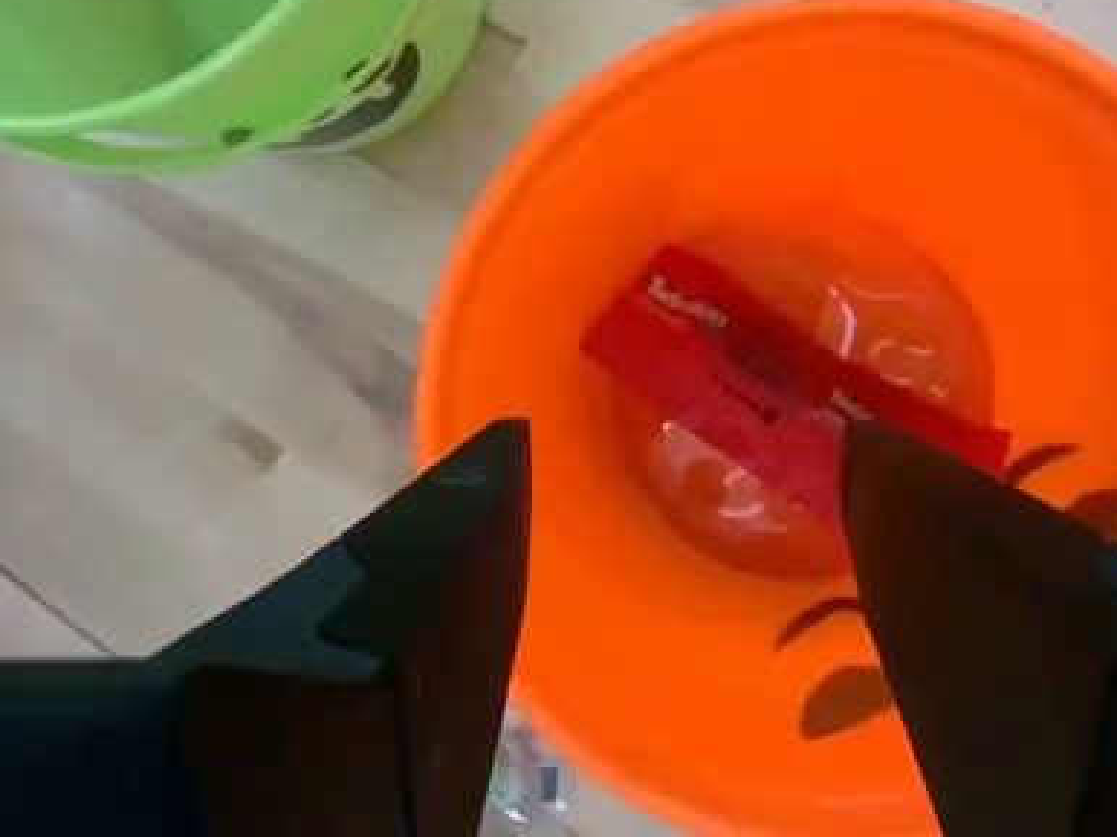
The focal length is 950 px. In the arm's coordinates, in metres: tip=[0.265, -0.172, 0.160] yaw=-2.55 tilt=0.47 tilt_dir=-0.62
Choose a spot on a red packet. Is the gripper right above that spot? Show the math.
Red packet: at (776, 386)
Spot straight below the gripper: (754, 428)
Gap right in the picture: about 0.006 m
Gap up in the picture: about 0.011 m
Picture right, in the arm's axes = (cos(yaw), sin(yaw)) = (cos(-2.55), sin(-2.55)) = (-0.830, -0.558)
Picture up, in the arm's axes = (-sin(yaw), cos(yaw)) = (0.558, -0.830)
Move = gap right * picture right + gap up * picture up = 0.006 * (-0.830, -0.558) + 0.011 * (0.558, -0.830) = (0.001, -0.012) m
New position = tip + move = (0.265, -0.172) + (0.001, -0.012) = (0.266, -0.184) m
Distance to move = sqrt(0.001^2 + (-0.012)^2) = 0.012 m
Lined up (within 0.02 m)? 0.012 < 0.02, so yes
